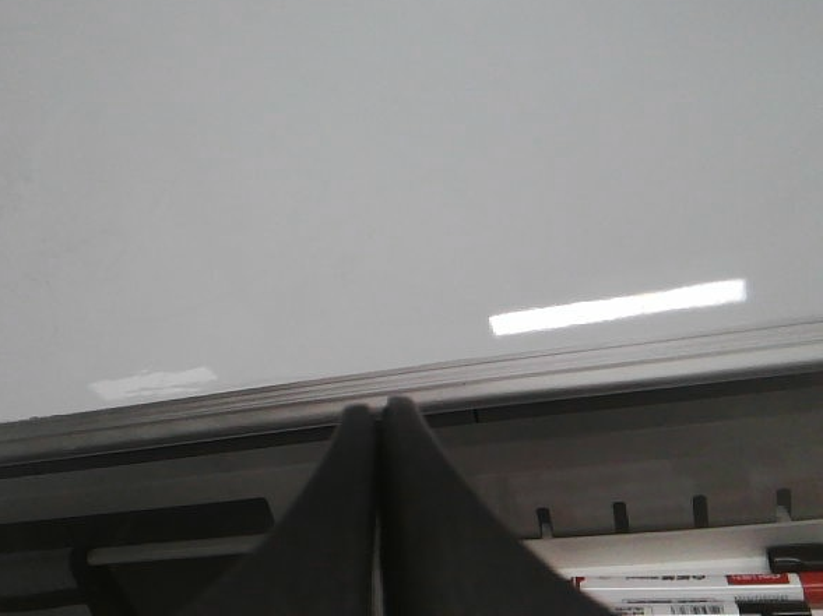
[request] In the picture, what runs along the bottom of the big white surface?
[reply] A grey metal-looking edge strip runs along the bottom of the white surface.
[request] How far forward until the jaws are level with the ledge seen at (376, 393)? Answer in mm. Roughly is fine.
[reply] 171 mm
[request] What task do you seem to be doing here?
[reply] It isn't clear, as my gripper isn't visibly holding anything, but I may be about to work at the white panel or pick up a marker.
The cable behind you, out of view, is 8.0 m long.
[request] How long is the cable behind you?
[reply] 8.0 m
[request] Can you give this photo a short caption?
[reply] A dark gripper points toward a glossy white panel with a metal edge, with markers lying below it.
